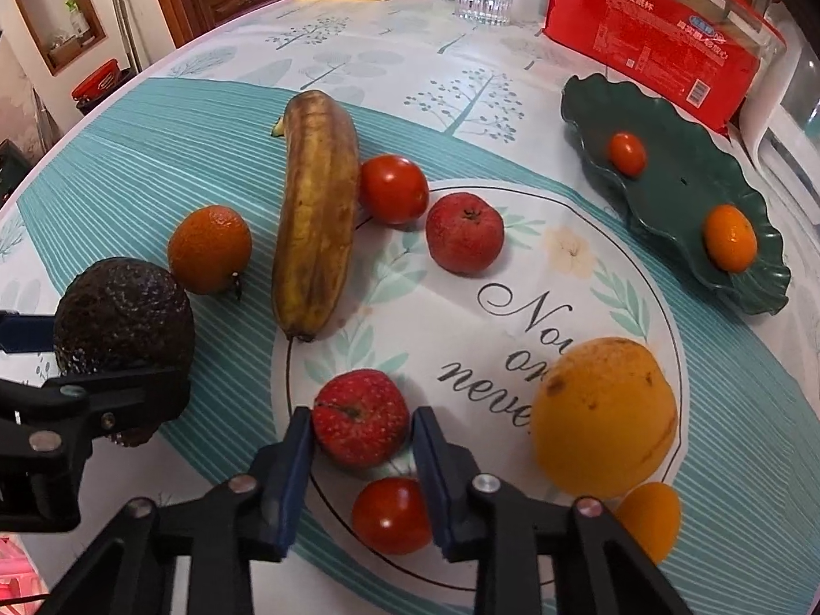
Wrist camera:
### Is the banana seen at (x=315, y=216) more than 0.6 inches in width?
Yes

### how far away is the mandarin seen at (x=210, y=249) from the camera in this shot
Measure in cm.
13.1 centimetres

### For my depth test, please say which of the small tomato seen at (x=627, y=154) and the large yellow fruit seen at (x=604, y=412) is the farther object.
The small tomato

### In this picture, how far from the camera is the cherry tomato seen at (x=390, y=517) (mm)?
96 millimetres

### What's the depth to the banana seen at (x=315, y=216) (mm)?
125 millimetres

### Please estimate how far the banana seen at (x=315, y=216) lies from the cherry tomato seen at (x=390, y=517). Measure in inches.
4.2 inches

